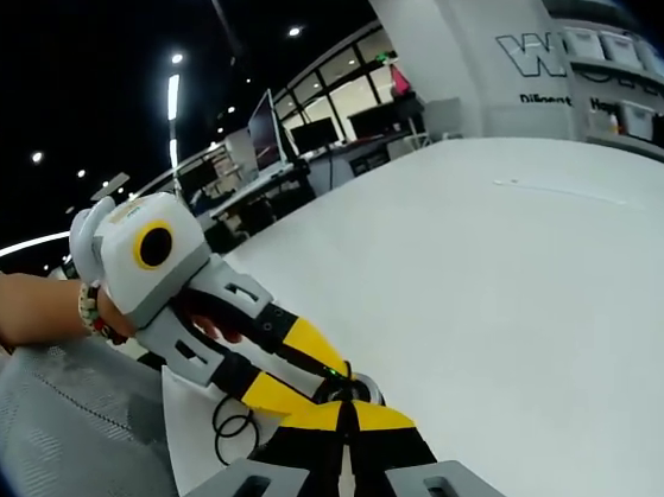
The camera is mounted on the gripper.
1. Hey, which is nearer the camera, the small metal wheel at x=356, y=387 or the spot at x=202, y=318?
The small metal wheel at x=356, y=387
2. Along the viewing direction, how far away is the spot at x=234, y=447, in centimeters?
12.9 centimeters
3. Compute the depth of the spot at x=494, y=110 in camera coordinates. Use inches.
32.7 inches
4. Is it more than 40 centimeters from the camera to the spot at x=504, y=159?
Yes
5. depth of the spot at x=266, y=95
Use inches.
23.5 inches
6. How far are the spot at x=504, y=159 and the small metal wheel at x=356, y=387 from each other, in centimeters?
61.2 centimeters
